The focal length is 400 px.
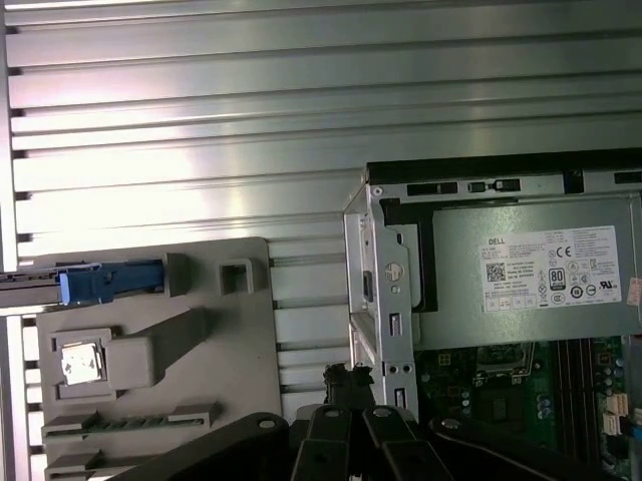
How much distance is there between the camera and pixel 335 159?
0.376 m

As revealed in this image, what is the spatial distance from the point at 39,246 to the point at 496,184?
1.291 ft

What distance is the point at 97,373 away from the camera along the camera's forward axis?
349mm

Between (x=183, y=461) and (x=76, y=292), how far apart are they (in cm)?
16.1

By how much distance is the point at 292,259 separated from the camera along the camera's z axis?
1.224ft

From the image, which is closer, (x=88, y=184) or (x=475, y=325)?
(x=475, y=325)

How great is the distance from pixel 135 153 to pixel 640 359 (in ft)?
1.694

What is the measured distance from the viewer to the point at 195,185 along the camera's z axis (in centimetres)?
37.3

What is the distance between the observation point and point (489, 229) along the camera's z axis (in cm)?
21.6

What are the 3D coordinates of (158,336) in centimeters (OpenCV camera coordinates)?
(-10.0, 5.6, 24.3)

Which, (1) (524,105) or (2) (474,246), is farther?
(1) (524,105)

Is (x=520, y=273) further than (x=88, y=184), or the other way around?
(x=88, y=184)

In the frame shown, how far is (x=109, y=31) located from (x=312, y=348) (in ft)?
1.175

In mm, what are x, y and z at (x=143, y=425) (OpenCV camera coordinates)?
(-154, 157, 342)

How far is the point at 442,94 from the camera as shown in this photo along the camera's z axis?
0.379 meters

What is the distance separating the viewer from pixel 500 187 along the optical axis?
0.208 metres

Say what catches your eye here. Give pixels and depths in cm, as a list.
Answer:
- disk (111,284): 24.7 cm
- white label (532,272): 21.7 cm

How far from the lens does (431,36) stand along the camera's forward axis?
1.247 feet
